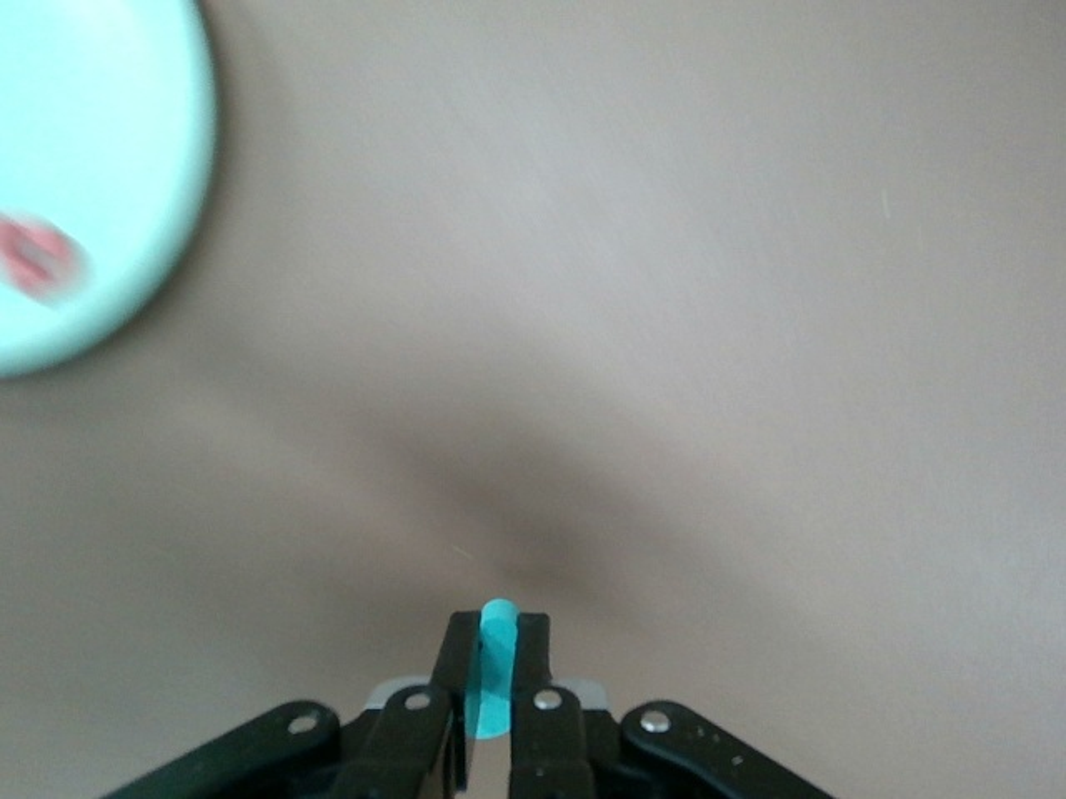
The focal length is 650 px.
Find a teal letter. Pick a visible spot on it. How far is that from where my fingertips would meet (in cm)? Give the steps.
Where the fingertips would meet: at (497, 650), depth ~ 16.4 cm
Teal letter: at (492, 668), depth ~ 15.1 cm
Forward = object depth - fingertip depth = 15.1 - 16.4 = -1.3 cm
Right of the fingertips ~ 0.0 cm
Down from the fingertips ~ -0.1 cm
Distance = sqrt(forward**2 + right**2 + down**2) = sqrt((-1.3)**2 + 0.0**2 + (-0.1)**2) = 1.3 cm
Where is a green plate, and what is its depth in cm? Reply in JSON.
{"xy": [100, 100], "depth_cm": 23.3}
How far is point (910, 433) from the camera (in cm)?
25.3
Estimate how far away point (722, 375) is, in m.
0.250
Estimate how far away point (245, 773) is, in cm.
9.6
